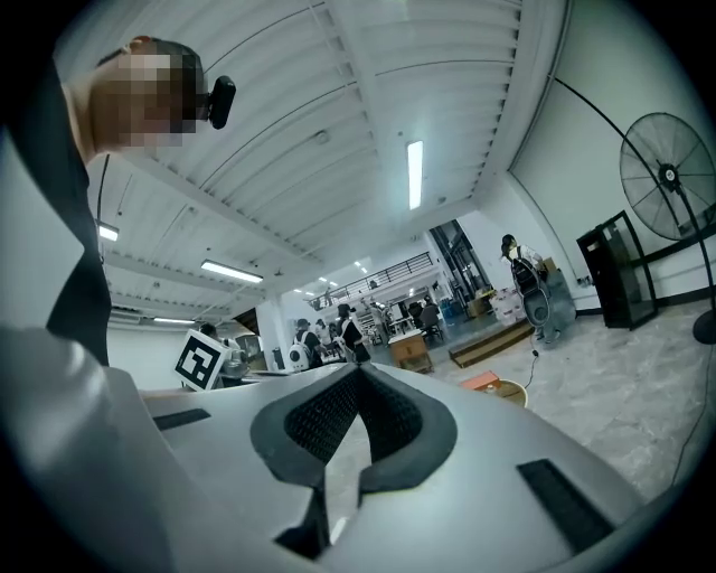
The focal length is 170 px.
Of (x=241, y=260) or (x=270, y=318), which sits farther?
(x=270, y=318)

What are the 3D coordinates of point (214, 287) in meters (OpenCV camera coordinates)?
(-3.115, 0.126, 2.993)

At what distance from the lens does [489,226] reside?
313.5 cm

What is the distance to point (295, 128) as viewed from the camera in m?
1.186

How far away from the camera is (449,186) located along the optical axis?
2668 mm

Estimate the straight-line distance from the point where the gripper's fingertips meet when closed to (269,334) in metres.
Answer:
4.949

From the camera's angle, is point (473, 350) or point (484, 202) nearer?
point (473, 350)

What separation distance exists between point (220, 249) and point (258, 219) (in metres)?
0.920

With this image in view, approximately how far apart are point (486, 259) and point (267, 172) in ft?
16.083

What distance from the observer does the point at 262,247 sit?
2701 millimetres

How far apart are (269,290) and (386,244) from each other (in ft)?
10.737

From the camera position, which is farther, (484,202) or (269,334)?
(269,334)

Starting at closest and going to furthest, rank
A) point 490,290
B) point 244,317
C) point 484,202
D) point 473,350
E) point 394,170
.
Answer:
1. point 394,170
2. point 473,350
3. point 484,202
4. point 490,290
5. point 244,317

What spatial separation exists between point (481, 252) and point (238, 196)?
5198mm

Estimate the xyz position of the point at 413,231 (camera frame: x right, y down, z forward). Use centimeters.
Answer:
(119.5, -109.7, 351.4)

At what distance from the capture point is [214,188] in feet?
4.500

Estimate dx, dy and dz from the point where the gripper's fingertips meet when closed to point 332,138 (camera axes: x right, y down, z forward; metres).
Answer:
(-0.255, -1.507, 1.298)

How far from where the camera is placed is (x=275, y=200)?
191.3 cm

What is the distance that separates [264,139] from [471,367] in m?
3.803

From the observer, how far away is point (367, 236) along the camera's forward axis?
140.46 inches

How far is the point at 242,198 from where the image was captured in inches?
65.54

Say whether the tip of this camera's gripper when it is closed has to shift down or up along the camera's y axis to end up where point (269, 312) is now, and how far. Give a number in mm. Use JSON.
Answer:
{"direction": "down", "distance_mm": 819}

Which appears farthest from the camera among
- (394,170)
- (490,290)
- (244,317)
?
(244,317)

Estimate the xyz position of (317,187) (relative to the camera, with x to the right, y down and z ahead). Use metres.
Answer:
(-0.529, -1.195, 1.959)

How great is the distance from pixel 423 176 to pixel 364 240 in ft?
5.877

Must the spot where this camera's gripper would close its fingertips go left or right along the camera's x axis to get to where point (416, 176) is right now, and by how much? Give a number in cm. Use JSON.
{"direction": "right", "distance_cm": 71.7}

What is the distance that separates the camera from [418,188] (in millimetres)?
2053
